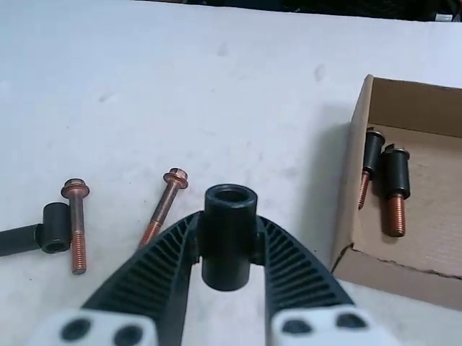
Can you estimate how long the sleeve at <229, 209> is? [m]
0.04 m
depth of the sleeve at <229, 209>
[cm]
11 cm
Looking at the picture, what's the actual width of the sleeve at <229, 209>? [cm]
2 cm
